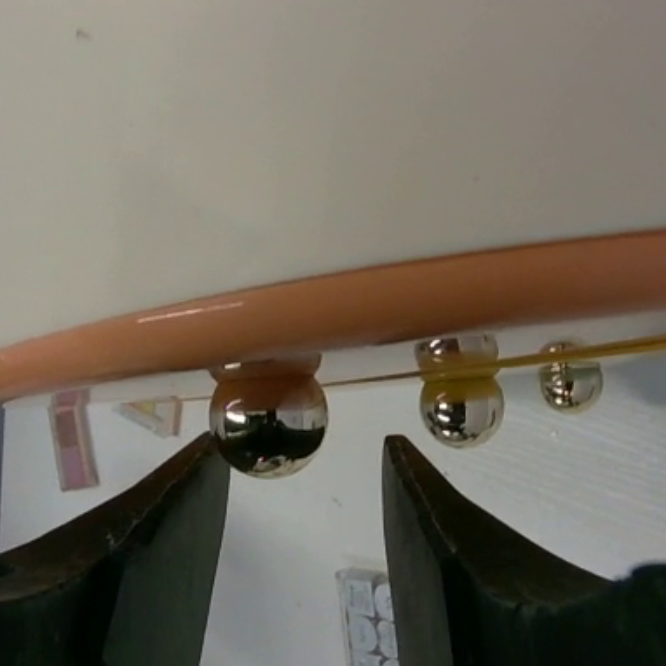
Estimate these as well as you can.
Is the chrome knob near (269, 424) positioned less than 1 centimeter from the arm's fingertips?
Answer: no
